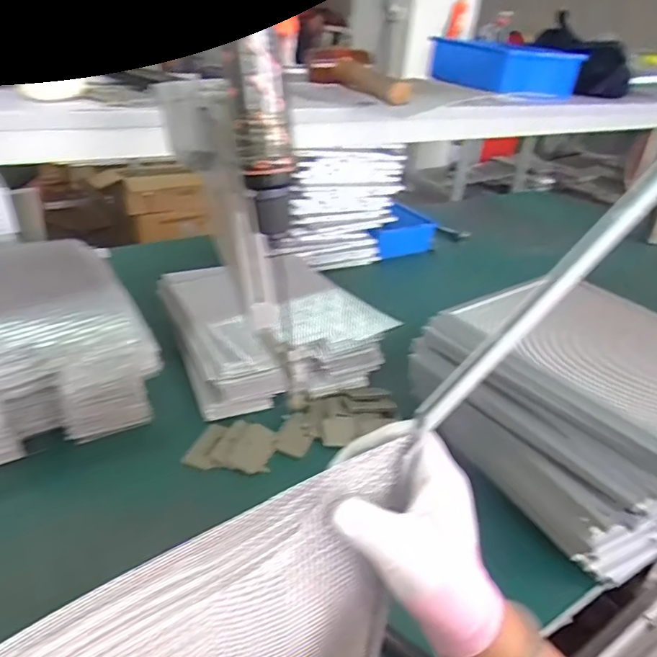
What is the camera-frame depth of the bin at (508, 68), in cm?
97.5
